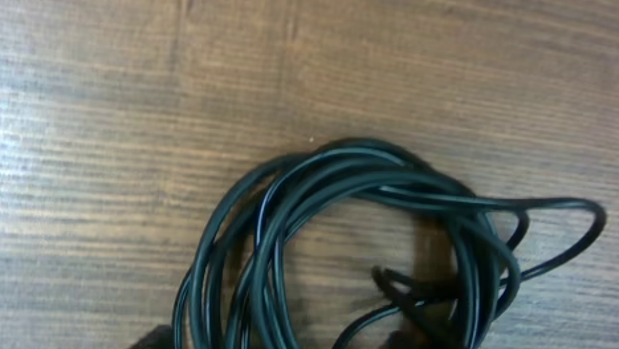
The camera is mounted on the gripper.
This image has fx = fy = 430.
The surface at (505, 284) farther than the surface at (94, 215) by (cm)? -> 3.1
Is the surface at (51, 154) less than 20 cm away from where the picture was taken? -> yes
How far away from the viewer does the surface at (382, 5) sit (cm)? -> 16.2
